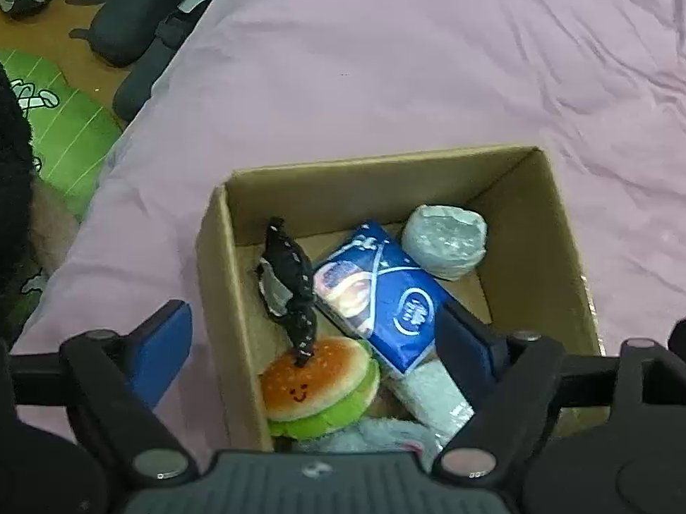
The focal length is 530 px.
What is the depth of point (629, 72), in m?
0.407
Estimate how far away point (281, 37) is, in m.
0.346
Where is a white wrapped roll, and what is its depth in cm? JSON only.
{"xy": [444, 240], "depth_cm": 26.3}
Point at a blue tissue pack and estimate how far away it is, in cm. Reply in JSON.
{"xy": [384, 300], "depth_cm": 26.2}
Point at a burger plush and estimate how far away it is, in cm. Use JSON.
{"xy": [314, 385], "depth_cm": 22.2}
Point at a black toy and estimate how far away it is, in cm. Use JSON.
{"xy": [289, 279], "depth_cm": 23.6}
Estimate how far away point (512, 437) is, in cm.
6.6
